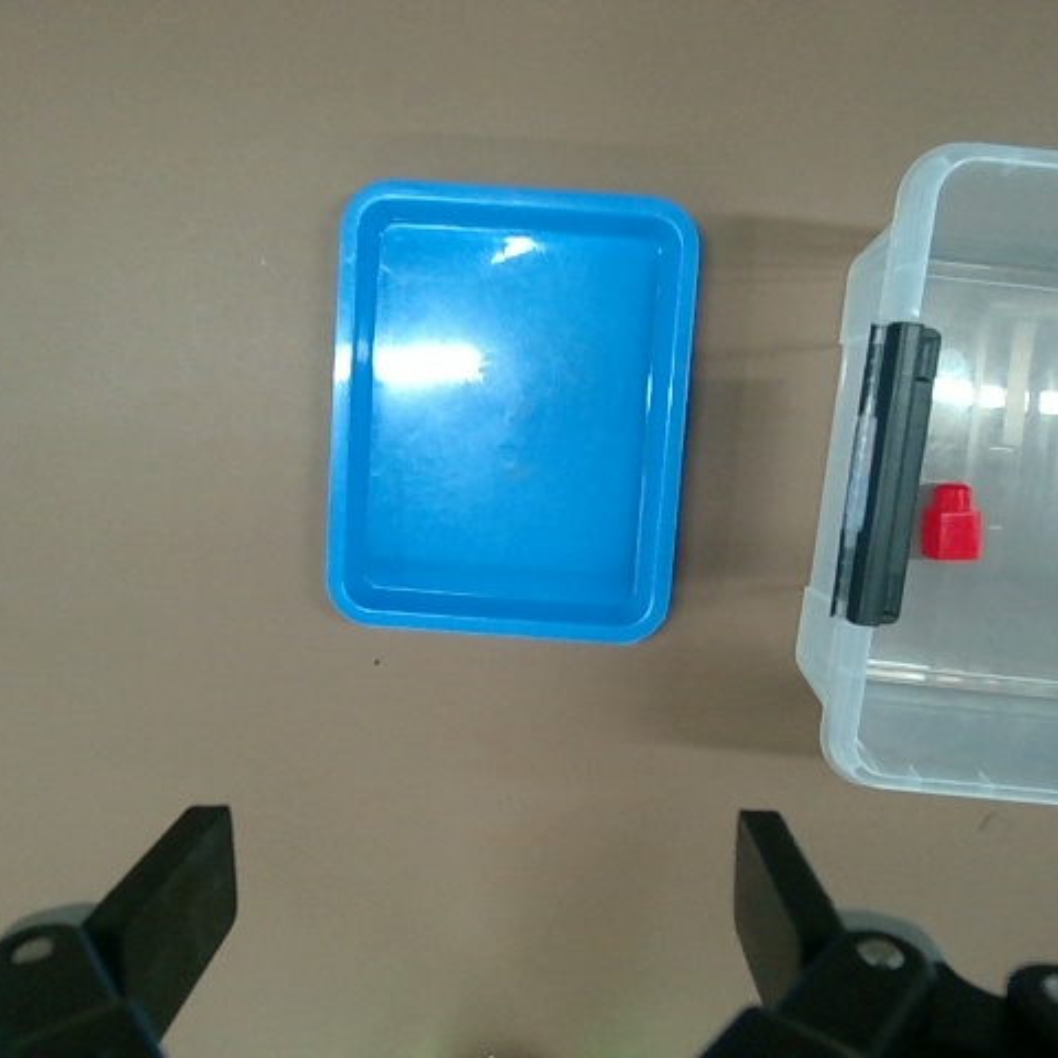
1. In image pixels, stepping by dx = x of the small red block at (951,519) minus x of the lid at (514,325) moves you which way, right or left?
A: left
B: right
B: right
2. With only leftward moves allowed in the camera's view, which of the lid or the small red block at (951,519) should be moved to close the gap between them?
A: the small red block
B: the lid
A: the small red block
